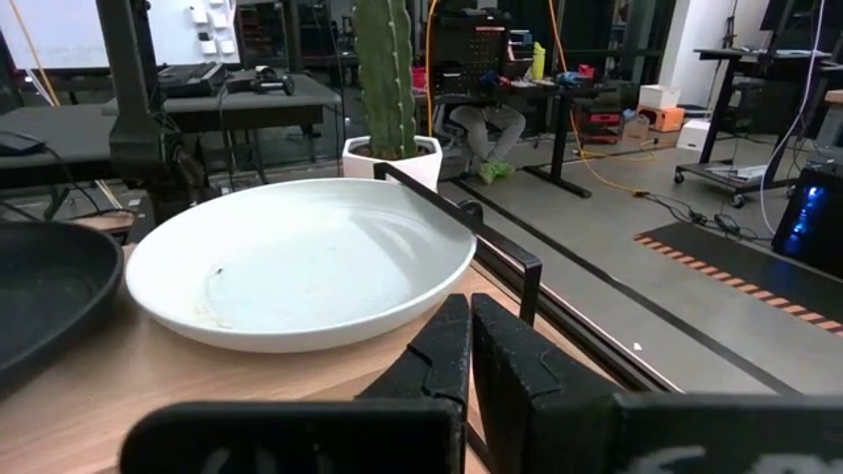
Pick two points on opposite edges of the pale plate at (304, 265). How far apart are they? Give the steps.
Actual span ≈ 17.7 cm
Opposite edges: (126, 286), (476, 245)
Apparent span = sqrt((476 - 126)^2 + (286 - 245)^2) = 352 px
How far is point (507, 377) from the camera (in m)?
0.07
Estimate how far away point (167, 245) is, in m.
0.26
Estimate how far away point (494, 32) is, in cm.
226.9
